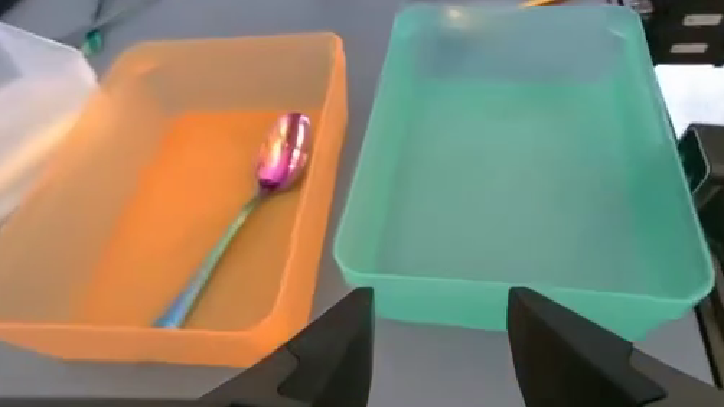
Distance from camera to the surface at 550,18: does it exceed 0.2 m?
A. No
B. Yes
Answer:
B. Yes
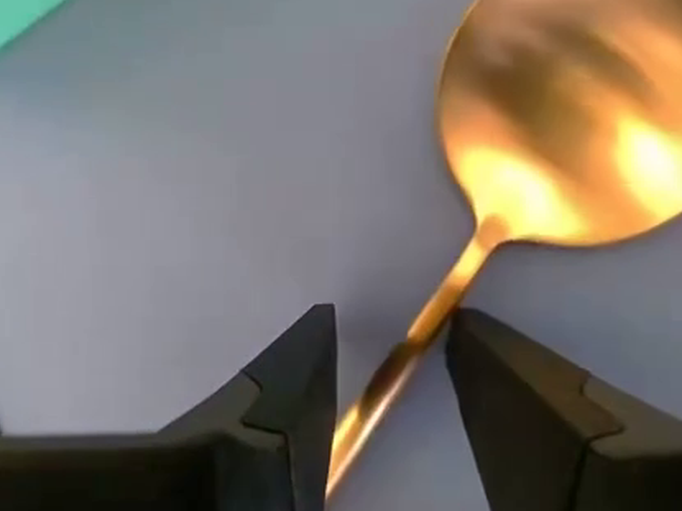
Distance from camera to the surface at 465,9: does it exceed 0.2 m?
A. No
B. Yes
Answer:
A. No
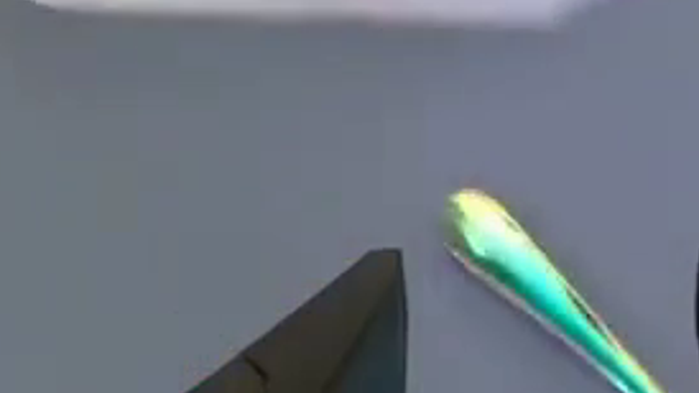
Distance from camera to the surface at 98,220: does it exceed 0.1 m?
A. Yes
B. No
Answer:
A. Yes
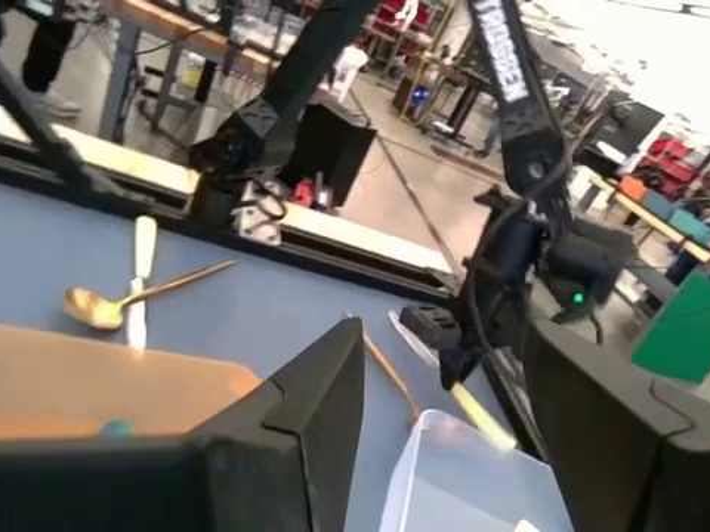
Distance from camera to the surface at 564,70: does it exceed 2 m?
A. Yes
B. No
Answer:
A. Yes
